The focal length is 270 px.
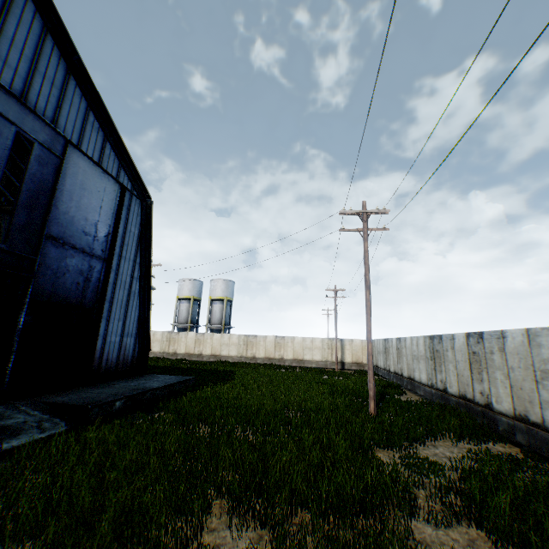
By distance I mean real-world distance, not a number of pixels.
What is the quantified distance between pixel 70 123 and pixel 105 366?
1177cm

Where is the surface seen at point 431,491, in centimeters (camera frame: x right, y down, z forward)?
(315, 438, 553)

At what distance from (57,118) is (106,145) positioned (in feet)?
9.03

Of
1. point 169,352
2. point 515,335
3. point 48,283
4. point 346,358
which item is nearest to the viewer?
point 515,335

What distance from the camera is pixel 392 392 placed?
17688 millimetres

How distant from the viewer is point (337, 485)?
16.5ft

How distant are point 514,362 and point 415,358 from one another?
9.54 metres

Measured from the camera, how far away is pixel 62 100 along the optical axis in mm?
11828

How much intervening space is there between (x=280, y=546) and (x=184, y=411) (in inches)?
286

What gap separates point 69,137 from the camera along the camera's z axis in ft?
40.1

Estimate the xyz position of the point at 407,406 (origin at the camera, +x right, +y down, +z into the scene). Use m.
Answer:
(6.59, 6.54, 13.64)

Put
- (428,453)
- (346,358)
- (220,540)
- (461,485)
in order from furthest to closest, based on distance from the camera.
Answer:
(346,358) > (428,453) > (461,485) > (220,540)

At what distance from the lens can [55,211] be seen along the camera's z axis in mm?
11539

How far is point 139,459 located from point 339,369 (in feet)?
104

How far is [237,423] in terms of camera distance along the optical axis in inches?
392

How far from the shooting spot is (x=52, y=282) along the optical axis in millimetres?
11453

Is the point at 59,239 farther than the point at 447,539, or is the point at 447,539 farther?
the point at 59,239

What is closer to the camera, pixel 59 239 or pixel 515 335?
pixel 515 335

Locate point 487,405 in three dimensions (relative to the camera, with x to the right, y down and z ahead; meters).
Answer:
(8.24, 5.06, 10.62)

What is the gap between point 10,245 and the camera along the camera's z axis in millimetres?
9727

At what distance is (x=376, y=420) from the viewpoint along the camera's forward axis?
31.8 ft

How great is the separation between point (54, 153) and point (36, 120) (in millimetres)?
1187
